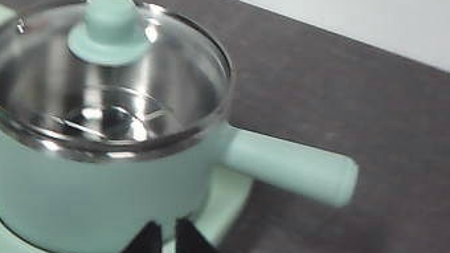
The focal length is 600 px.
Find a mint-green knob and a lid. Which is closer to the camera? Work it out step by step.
Mint-green knob: pixel (109, 39), depth ≈ 34.2 cm
Lid: pixel (103, 76), depth ≈ 40.8 cm
Depths: 34.2 < 40.8
Closer to the camera: mint-green knob
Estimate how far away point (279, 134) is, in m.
0.559
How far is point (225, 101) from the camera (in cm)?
34.8
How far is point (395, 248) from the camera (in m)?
0.463
